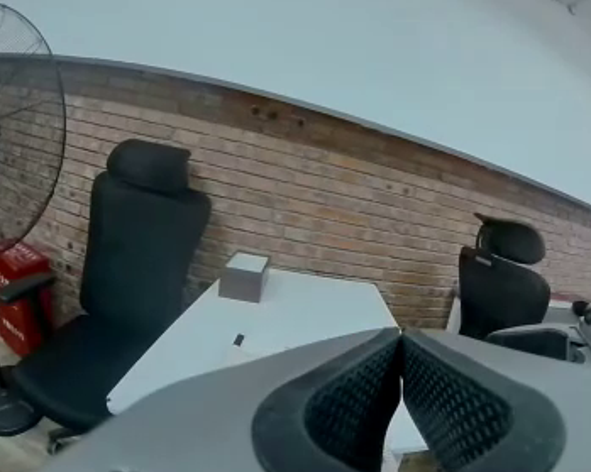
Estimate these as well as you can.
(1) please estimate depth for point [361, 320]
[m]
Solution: 0.794 metres
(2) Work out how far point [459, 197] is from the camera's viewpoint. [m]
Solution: 1.065 metres
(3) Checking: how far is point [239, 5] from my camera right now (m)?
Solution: 0.850 metres
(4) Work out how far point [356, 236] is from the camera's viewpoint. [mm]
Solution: 1129 millimetres
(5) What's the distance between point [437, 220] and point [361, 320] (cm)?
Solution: 65.7 centimetres
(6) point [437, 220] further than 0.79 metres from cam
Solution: yes
